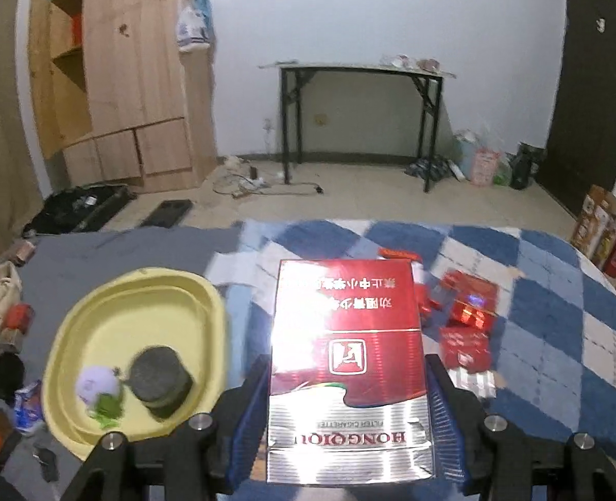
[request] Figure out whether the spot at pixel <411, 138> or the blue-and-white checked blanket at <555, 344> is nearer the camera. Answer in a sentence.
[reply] The blue-and-white checked blanket at <555, 344> sits closer.
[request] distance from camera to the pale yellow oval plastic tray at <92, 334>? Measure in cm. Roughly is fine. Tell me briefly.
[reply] Close to 35 centimeters.
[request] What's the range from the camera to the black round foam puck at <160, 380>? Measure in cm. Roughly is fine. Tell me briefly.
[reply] 27 centimeters from the camera.
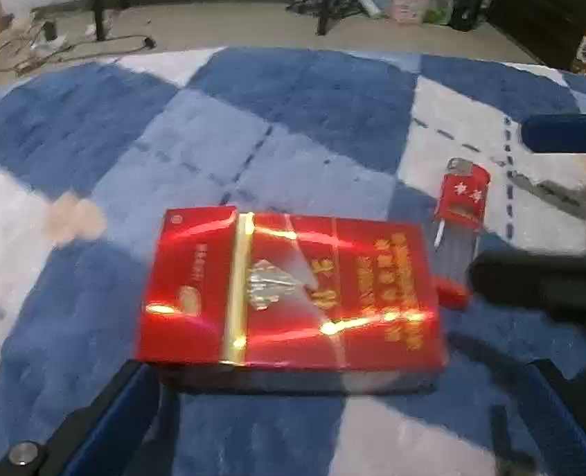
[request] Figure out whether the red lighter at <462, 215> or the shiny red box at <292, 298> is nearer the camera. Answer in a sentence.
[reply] The shiny red box sits closer.
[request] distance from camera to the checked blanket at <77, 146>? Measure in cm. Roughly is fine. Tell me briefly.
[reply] Close to 19 centimeters.
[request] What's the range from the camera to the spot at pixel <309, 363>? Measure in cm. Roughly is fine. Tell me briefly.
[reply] 11 centimeters from the camera.
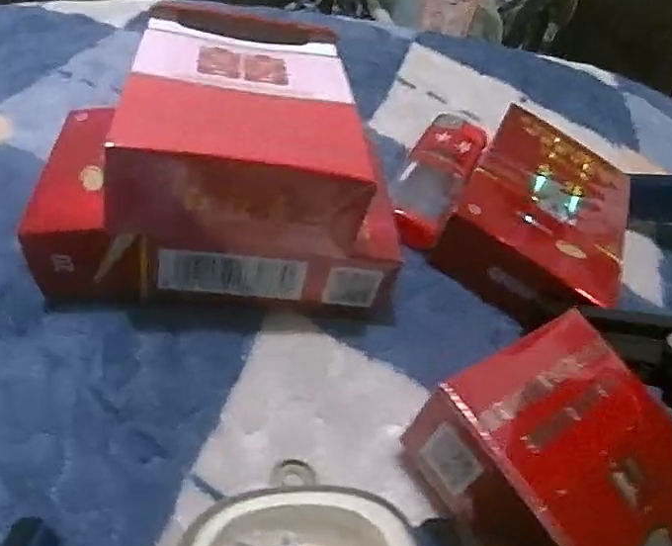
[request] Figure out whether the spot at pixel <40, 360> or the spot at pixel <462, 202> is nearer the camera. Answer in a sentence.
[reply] The spot at pixel <40, 360> sits closer.
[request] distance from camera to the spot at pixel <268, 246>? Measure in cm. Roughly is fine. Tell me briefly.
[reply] Close to 13 centimeters.
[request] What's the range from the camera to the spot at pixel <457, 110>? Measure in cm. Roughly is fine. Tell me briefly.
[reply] 25 centimeters from the camera.
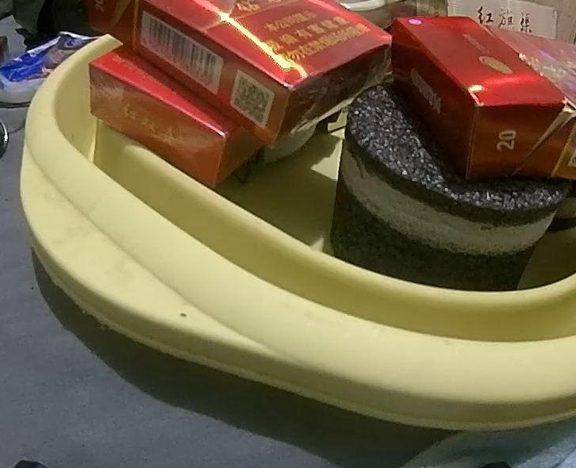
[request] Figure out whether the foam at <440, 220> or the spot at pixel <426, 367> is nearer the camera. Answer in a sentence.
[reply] The spot at pixel <426, 367> sits closer.
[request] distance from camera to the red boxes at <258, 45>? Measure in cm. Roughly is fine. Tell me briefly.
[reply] Close to 12 centimeters.
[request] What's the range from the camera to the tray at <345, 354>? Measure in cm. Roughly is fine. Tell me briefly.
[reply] 8 centimeters from the camera.
